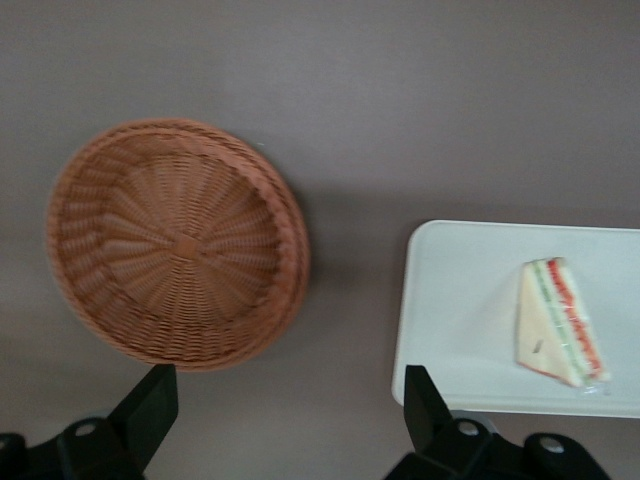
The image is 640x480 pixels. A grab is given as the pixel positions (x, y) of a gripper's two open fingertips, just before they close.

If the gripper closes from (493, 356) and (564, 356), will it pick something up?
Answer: No

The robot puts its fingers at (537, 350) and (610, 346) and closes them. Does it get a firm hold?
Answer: Yes

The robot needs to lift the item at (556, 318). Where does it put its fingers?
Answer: [[549, 387], [600, 325]]

